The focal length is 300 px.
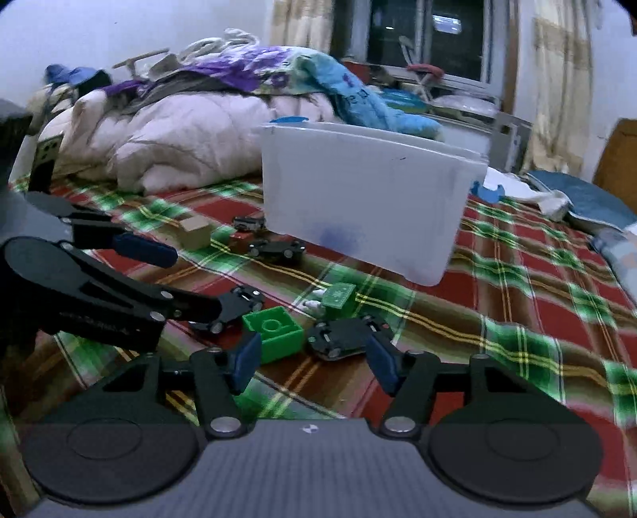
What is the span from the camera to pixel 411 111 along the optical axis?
1832mm

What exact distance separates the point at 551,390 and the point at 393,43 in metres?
3.070

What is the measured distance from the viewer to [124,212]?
0.406 meters

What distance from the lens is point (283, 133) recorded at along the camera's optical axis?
30.6 centimetres

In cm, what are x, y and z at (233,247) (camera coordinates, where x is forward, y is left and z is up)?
(33.2, 9.2, 2.2)

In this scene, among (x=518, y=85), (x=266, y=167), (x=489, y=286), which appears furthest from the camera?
(x=518, y=85)

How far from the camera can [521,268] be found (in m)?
0.357

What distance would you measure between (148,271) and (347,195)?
222mm

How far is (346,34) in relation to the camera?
2.187 meters

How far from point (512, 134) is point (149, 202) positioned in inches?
83.65

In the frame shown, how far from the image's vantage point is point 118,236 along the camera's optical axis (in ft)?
0.578

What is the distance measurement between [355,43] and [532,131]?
1894mm

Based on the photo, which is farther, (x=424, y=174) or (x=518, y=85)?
(x=518, y=85)

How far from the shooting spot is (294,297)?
263 mm

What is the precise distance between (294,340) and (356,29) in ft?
10.369

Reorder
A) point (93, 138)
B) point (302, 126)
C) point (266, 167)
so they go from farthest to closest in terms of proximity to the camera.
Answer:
point (93, 138) → point (302, 126) → point (266, 167)

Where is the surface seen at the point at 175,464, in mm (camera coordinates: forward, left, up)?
(41, 25, -36)

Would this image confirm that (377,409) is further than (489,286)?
No

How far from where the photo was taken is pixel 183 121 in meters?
0.466

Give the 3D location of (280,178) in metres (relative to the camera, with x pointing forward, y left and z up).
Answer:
(0.346, 0.041, 0.106)

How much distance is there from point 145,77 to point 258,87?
31.7 centimetres

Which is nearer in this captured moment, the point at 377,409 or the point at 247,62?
the point at 377,409

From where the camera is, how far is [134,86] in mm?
508
